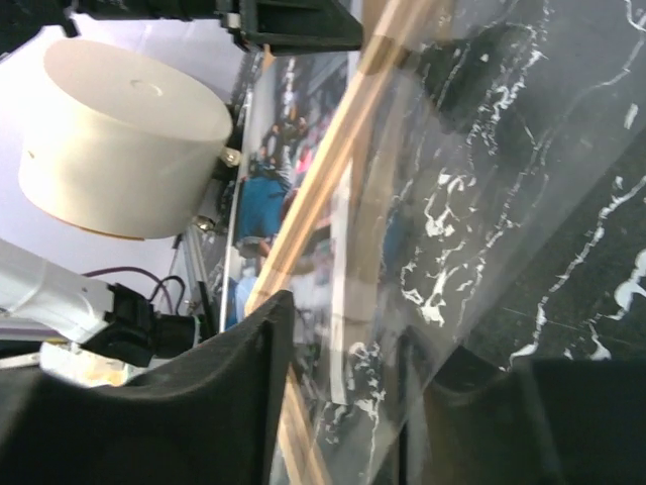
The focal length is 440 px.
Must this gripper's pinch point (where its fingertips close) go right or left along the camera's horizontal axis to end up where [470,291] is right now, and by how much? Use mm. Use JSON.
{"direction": "right", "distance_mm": 76}

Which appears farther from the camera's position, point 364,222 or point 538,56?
point 364,222

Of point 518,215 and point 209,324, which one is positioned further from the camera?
point 209,324

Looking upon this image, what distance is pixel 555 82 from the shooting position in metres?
0.206

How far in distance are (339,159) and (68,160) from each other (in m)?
0.374

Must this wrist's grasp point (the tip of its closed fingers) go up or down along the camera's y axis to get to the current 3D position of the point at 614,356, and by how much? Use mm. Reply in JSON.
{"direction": "down", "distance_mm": 26}

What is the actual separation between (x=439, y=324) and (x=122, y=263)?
0.786 metres

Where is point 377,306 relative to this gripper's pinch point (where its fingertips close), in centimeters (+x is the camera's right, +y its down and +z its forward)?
(3.3, 2.5, 15.0)

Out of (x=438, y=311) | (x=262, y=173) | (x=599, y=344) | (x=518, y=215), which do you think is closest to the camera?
(x=599, y=344)

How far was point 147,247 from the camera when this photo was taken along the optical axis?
886 mm

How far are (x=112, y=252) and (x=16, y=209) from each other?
0.165 meters

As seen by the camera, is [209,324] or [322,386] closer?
[322,386]

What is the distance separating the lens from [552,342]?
18.5cm

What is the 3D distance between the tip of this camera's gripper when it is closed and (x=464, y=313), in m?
0.111

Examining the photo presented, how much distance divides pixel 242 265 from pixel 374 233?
259 millimetres

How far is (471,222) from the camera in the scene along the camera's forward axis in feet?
0.782

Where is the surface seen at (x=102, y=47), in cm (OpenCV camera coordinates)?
(-29.9, -26.5, 62.1)

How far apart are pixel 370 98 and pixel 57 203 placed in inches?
17.79

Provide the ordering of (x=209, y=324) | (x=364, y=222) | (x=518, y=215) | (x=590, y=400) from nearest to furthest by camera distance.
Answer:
(x=590, y=400) < (x=518, y=215) < (x=364, y=222) < (x=209, y=324)

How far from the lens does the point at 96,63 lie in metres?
0.589

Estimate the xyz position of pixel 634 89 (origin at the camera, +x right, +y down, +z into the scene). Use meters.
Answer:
(0.130, -0.064, 0.172)

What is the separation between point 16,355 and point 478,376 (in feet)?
4.304

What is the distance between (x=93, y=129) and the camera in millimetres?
528

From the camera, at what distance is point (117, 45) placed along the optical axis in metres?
0.685

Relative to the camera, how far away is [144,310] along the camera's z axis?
1.925 ft

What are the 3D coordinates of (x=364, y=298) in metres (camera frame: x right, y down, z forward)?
(0.031, 0.040, 0.313)

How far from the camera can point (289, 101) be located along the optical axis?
499 millimetres
